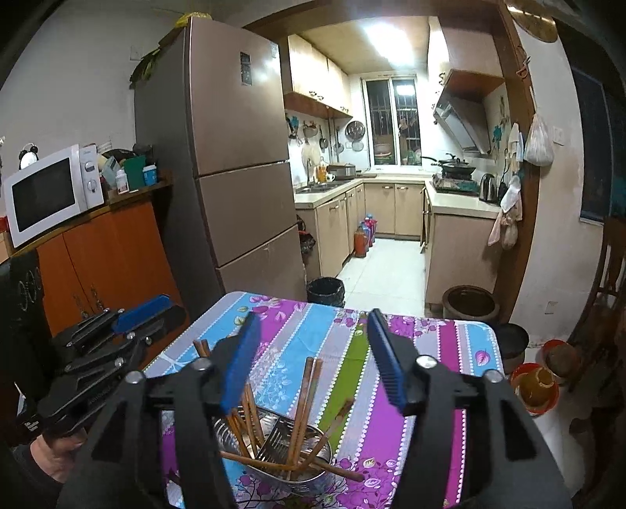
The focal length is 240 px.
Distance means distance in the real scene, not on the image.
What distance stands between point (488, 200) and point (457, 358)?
148.2cm

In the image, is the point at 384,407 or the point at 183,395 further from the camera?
the point at 384,407

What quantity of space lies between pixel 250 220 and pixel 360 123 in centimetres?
273.0

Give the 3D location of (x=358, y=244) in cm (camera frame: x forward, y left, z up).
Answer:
(262.4, -48.5, 15.7)

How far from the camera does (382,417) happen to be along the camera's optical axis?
32.4 centimetres

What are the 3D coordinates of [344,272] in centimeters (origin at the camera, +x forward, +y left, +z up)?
(235.4, -30.2, -13.3)

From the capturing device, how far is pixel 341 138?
10.135ft

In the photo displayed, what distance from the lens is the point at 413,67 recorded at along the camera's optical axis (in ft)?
7.094

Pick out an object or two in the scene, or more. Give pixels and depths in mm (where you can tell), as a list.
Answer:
- brown refrigerator [234,156]: 845 mm
- floral tablecloth [297,329]: 563 mm
- perforated metal holder [276,439]

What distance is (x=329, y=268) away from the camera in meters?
2.036

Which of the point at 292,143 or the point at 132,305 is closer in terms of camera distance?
the point at 132,305

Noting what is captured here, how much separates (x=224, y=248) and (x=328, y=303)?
873 millimetres

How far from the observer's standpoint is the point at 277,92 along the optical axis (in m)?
0.975

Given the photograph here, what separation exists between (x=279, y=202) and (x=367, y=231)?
1.710m

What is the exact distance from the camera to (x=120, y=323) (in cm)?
14.5

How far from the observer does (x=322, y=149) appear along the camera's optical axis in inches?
114.74

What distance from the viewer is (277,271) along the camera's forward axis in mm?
1196

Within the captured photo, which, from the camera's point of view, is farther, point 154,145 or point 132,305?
point 154,145
